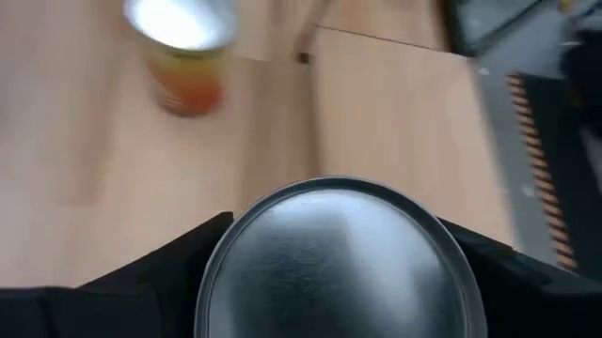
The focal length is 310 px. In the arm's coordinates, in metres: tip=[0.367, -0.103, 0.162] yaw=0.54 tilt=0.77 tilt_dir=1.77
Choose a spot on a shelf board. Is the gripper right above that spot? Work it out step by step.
Shelf board: pixel (395, 123)
Spot straight below the gripper: (328, 222)
Gap right in the picture ≈ 0.121 m
Gap up in the picture ≈ 0.121 m
Picture right, in the arm's axes = (cos(yaw), sin(yaw)) = (cos(0.54), sin(0.54)) = (0.858, 0.514)
Picture up, in the arm's axes = (-sin(yaw), cos(yaw)) = (-0.514, 0.858)
Move = gap right × picture right + gap up × picture up = 0.121 × (0.858, 0.514) + 0.121 × (-0.514, 0.858) = (0.042, 0.166) m
New position = tip + move = (0.367, -0.103) + (0.042, 0.166) = (0.409, 0.063) m
Distance to move = √(0.042² + 0.166²) = 0.171 m
Lined up (within 0.02 m)? 0.171 ≥ 0.02, so no
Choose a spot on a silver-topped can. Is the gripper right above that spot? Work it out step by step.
Silver-topped can: pixel (340, 263)
Spot straight below the gripper: (328, 222)
Gap right in the picture ≈ -0.008 m (measured in the arm's xy plane; from this camera angle, the point appears right of the landing spot)
Gap up in the picture ≈ -0.016 m
Picture right, in the arm's axes = (cos(yaw), sin(yaw)) = (cos(0.54), sin(0.54)) = (0.858, 0.514)
Picture up, in the arm's axes = (-sin(yaw), cos(yaw)) = (-0.514, 0.858)
Move = gap right × picture right + gap up × picture up = -0.008 × (0.858, 0.514) + (-0.016) × (-0.514, 0.858) = (0.001, -0.018) m
New position = tip + move = (0.367, -0.103) + (0.001, -0.018) = (0.368, -0.121) m
Distance to move = √(0.001² + (-0.018)²) = 0.018 m
Lined up (within 0.02 m)? 0.018 < 0.02, so yes
